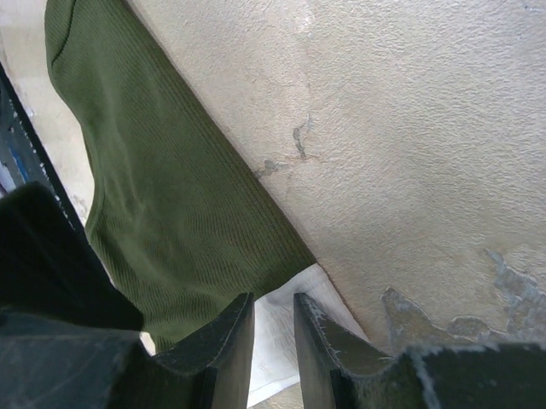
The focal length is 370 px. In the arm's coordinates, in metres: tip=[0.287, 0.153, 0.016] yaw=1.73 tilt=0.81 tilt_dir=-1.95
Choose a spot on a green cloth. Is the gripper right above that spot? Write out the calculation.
Green cloth: pixel (195, 240)
Where the gripper would land: (289, 289)
Gap right in the image ≈ -0.060 m
Gap up in the image ≈ 0.005 m
Image right, in the arm's axes = (cos(yaw), sin(yaw)) = (cos(1.73), sin(1.73)) = (-0.159, 0.987)
Image up, in the arm's axes = (-sin(yaw), cos(yaw)) = (-0.987, -0.159)
Move = gap right · image right + gap up · image up = -0.060 · (-0.159, 0.987) + 0.005 · (-0.987, -0.159) = (0.005, -0.060) m
New position = tip + move = (0.287, 0.153) + (0.005, -0.060) = (0.292, 0.093) m
Length of the move = √(0.005² + (-0.060)²) = 0.060 m
Lined up (within 0.02 m)? 0.060 ≥ 0.02, so no
